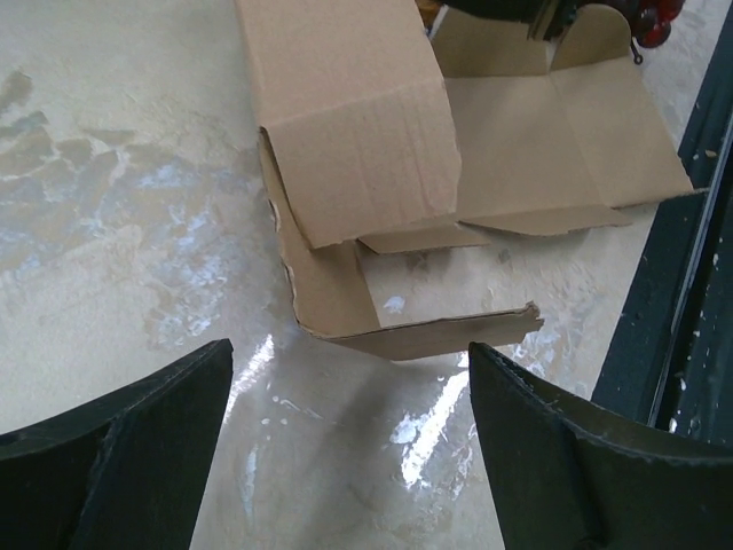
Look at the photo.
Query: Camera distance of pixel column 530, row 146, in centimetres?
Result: The camera is 27.8 centimetres from pixel column 530, row 146.
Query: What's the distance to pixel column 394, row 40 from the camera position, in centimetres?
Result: About 14.0 centimetres from the camera.
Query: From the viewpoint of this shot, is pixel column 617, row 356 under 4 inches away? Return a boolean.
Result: false
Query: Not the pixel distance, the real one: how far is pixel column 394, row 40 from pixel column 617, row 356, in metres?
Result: I get 0.194 metres.
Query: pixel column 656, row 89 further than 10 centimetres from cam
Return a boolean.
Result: true
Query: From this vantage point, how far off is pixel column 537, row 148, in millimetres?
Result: It's roughly 278 millimetres from the lens.
